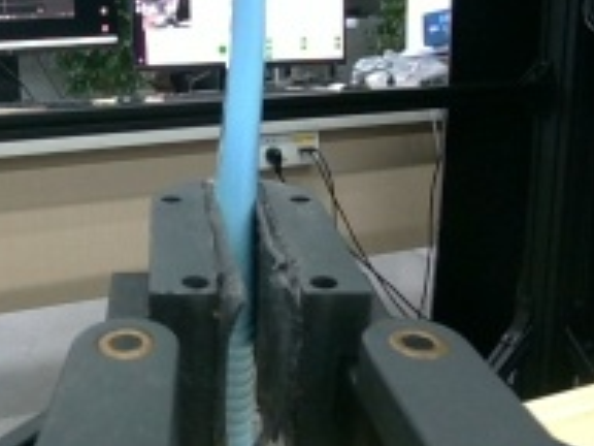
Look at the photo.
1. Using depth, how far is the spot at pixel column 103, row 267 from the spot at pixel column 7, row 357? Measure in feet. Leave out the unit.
2.5
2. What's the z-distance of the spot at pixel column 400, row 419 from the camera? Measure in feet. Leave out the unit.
0.2
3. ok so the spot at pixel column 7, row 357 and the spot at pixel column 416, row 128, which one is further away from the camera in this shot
spot at pixel column 7, row 357
